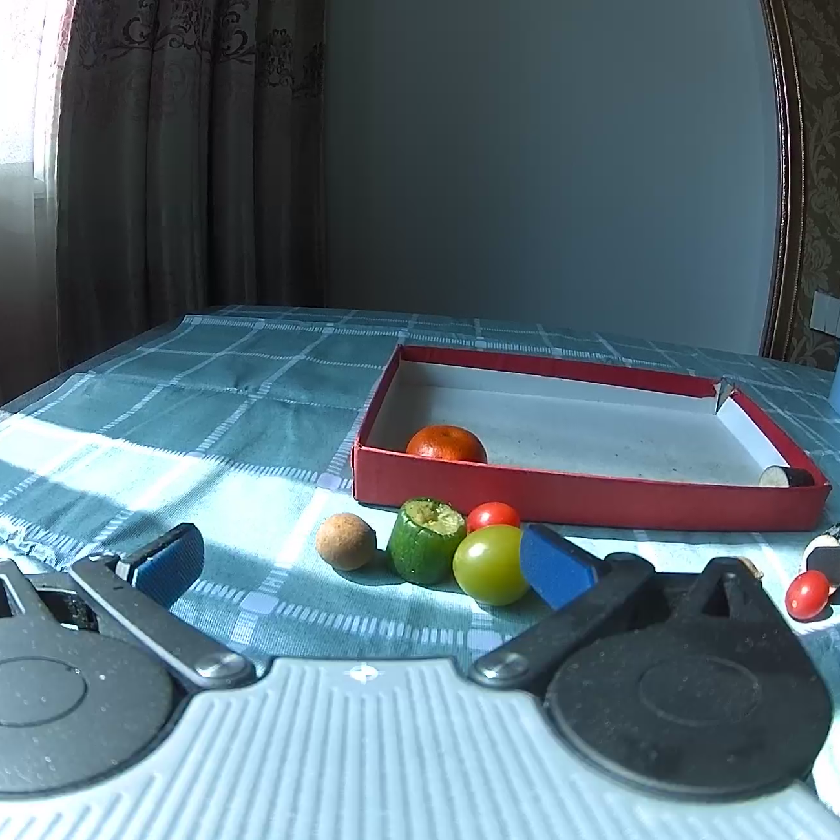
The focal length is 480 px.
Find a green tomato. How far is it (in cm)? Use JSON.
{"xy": [488, 572], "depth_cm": 17.9}
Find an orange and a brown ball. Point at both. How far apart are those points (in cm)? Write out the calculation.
Orange: pixel (434, 441), depth ≈ 25.5 cm
Brown ball: pixel (344, 541), depth ≈ 20.0 cm
Offset in the image plane ≈ 6.0 cm
Depth offset = 25.5 - 20.0 = 5.5 cm
Straight-line distance = √(offset in the image plane² + depth offset²) = √(6.0² + 5.5²) = 8.1 cm
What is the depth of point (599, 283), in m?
1.100
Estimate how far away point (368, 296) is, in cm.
138.4
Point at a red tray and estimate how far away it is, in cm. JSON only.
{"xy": [585, 444], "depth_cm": 32.3}
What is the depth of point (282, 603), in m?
0.186
